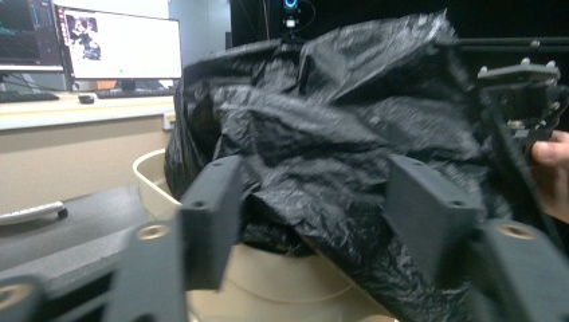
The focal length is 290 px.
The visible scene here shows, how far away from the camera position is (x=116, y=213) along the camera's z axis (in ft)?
5.932

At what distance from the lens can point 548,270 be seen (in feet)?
0.178

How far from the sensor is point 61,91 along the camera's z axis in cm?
155.9

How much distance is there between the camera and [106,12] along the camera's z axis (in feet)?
5.047

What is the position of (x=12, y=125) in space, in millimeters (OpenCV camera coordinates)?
(-1048, -137, 1112)

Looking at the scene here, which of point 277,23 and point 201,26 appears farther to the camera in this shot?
point 201,26

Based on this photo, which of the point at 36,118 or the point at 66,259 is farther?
the point at 66,259

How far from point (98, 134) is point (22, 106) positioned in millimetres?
301

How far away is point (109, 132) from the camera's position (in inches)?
53.77

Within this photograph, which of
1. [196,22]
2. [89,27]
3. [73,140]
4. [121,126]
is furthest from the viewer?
[196,22]

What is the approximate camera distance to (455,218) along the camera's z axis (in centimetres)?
7.2

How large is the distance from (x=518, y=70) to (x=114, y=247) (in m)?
1.745

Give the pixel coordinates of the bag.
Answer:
[336,134]

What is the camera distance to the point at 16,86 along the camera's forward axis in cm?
156.5

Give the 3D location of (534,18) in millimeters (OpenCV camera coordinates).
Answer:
(726, -416, 843)

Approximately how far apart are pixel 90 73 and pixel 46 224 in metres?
0.907

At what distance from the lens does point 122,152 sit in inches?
56.44

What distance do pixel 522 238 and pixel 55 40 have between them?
1930 mm
